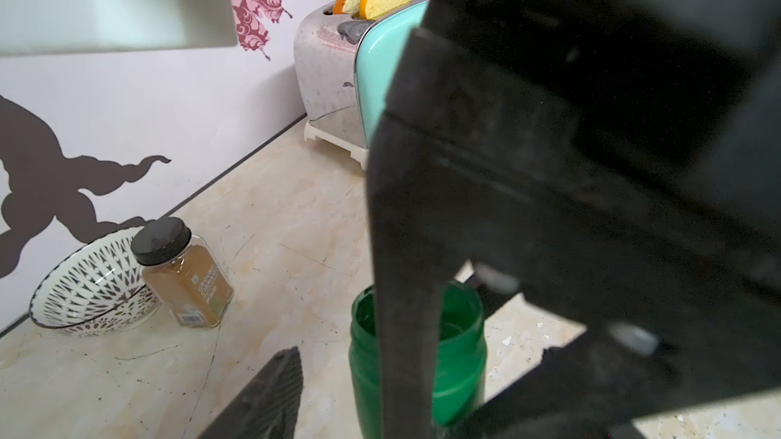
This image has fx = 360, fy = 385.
Answer: to be horizontally centred in the photo, the spice bottle moves right.
Relative to the lid, the gripper is on the right.
